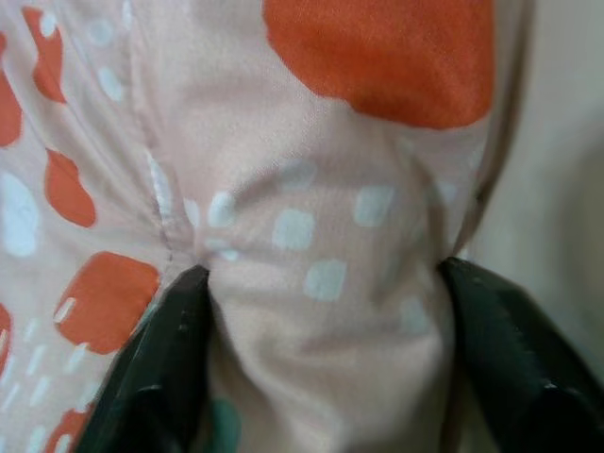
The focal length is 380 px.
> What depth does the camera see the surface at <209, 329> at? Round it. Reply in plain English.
About 8 centimeters.
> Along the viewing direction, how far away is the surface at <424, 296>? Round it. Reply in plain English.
About 8 centimeters from the camera.
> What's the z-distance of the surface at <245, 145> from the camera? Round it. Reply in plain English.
I'd estimate 8 centimeters.
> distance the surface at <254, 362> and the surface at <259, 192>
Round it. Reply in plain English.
Close to 3 centimeters.
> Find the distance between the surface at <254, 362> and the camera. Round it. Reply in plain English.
Maybe 8 centimeters.
